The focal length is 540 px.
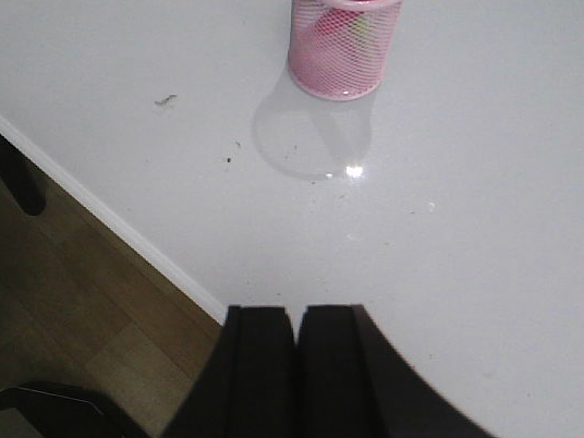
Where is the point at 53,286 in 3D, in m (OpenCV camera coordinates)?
(-0.514, 0.144, 1.167)

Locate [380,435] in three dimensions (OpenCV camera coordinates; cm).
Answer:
(1.2, 3.0, 7.7)

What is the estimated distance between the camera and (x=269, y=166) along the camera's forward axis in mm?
398

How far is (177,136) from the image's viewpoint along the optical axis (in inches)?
15.96

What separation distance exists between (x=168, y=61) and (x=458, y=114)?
240 mm

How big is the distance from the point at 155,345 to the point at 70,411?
212mm

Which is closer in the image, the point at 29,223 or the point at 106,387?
the point at 106,387

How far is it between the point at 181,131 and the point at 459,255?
0.731 feet

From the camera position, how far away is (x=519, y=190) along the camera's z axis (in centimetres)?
40.1

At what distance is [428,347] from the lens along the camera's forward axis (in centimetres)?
34.3

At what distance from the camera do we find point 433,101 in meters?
0.435

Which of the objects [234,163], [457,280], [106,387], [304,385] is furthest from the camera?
[106,387]

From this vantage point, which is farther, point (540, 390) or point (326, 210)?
point (326, 210)

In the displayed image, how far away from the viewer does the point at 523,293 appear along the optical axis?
0.363 m

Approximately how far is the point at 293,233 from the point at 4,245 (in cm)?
105.0

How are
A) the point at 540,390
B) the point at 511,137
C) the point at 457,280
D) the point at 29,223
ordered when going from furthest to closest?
the point at 29,223 > the point at 511,137 > the point at 457,280 > the point at 540,390

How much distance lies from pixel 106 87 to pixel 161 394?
31.67 inches

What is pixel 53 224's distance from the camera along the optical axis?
123.1 centimetres

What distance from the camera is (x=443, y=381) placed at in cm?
33.4

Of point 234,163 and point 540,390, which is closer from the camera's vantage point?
point 540,390

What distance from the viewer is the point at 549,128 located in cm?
42.9

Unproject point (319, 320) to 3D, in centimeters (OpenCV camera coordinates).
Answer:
(0.6, 2.0, 10.9)

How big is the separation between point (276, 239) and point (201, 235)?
0.052m
